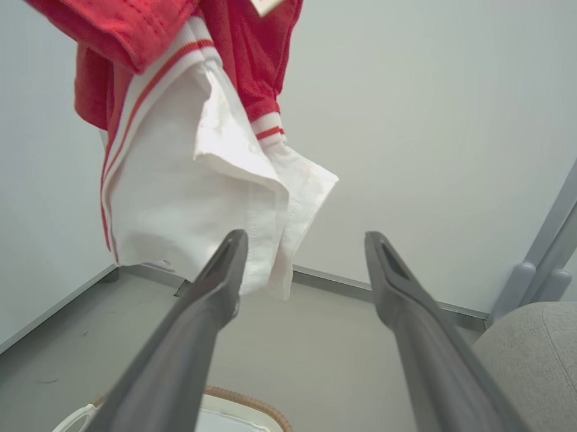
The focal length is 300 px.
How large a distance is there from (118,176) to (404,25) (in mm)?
520

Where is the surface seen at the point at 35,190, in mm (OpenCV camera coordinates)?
(-470, -47, 544)

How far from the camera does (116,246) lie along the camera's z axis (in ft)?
0.62

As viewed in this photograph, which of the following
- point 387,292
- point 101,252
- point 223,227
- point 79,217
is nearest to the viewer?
point 387,292

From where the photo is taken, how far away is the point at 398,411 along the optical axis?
1.788ft

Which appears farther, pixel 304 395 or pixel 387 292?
pixel 304 395

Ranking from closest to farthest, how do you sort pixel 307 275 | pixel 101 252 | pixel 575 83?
pixel 575 83 < pixel 101 252 < pixel 307 275

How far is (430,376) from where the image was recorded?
0.197ft

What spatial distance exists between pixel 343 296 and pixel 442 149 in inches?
17.82

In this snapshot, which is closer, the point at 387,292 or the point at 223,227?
the point at 387,292

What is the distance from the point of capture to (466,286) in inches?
25.67

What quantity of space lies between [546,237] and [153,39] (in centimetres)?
71.9

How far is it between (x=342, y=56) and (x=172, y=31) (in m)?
0.49

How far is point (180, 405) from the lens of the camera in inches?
2.34

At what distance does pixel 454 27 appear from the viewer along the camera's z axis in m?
0.46

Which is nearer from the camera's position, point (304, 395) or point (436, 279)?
point (304, 395)

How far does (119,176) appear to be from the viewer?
6.67 inches

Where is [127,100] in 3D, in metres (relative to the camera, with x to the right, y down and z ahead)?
(-0.078, -0.056, 0.144)

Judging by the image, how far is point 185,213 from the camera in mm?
173

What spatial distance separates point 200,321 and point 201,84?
0.366 feet

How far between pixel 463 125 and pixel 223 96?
52.6cm

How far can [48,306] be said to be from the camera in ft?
2.01

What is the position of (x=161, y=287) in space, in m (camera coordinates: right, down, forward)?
(-0.346, 0.196, 0.809)
